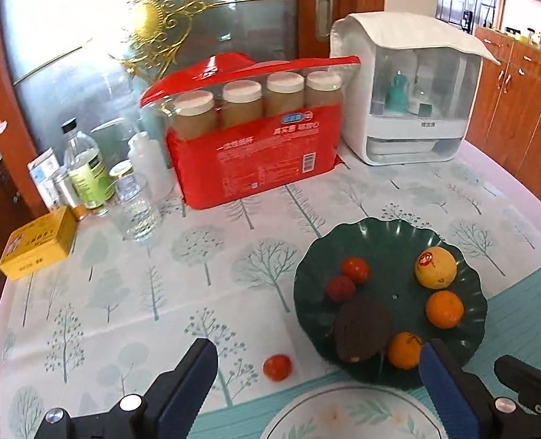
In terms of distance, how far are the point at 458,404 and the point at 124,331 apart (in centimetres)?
38.2

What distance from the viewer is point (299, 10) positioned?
0.499 m

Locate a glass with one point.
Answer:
[138,208]

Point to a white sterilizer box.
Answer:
(409,106)

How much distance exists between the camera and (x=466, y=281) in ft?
1.029

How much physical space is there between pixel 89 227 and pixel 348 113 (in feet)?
1.765

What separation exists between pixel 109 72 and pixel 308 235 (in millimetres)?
504

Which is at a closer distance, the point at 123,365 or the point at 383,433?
the point at 383,433

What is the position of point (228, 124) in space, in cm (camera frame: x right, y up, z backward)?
(-6.2, 13.6, -40.6)

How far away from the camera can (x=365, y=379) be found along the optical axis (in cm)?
24.5

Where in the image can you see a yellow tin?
(38, 242)

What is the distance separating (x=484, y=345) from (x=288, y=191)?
1.264 ft

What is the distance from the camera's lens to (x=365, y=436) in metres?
0.221

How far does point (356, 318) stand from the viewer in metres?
0.264

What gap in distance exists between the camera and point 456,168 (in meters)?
0.541

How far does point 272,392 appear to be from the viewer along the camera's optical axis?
0.268 m

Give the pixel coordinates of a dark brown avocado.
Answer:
(361, 329)

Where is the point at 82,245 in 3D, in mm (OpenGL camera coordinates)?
(-350, -34, -471)

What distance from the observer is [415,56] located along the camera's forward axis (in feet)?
1.350

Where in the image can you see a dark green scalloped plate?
[467, 329]

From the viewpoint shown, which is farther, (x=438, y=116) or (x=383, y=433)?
(x=438, y=116)

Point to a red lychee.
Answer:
(341, 288)

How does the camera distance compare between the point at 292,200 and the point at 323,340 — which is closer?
the point at 323,340
